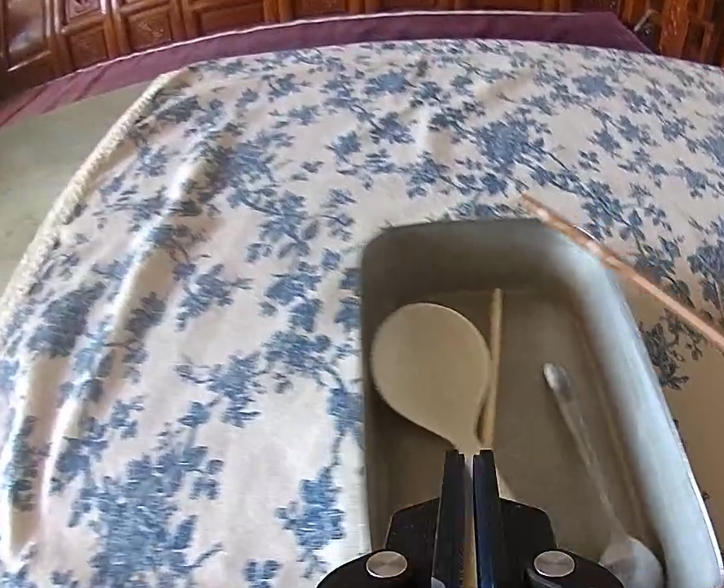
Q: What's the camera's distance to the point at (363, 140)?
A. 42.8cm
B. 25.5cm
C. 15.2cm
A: A. 42.8cm
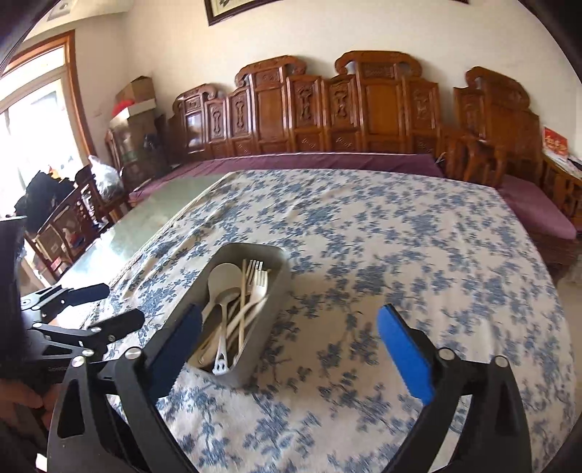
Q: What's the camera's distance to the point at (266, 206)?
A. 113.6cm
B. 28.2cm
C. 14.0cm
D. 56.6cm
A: D. 56.6cm
